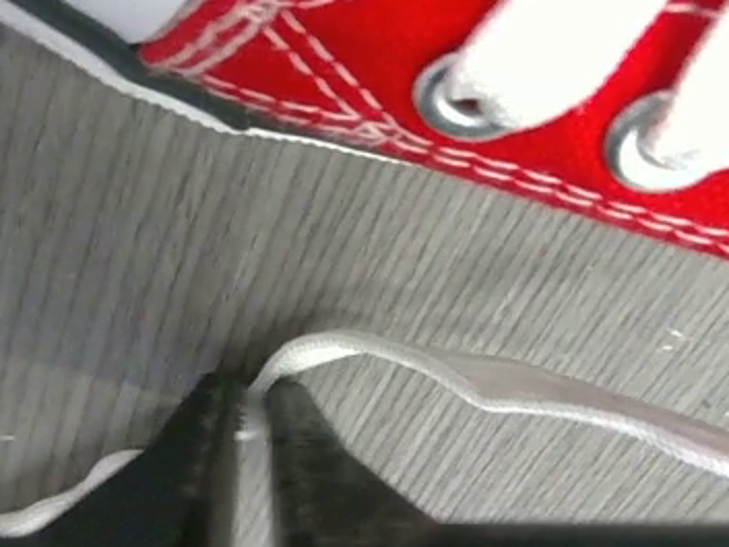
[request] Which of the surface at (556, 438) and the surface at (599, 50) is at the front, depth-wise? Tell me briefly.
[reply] The surface at (599, 50) is closer.
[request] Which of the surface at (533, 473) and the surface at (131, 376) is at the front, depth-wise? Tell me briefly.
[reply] The surface at (131, 376) is closer.
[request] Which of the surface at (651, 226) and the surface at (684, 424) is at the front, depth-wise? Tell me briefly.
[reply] The surface at (651, 226) is closer.
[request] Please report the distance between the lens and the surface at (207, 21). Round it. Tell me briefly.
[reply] It's roughly 3 in from the lens.
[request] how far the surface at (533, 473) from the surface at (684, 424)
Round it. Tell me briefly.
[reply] It comes to 1 in.
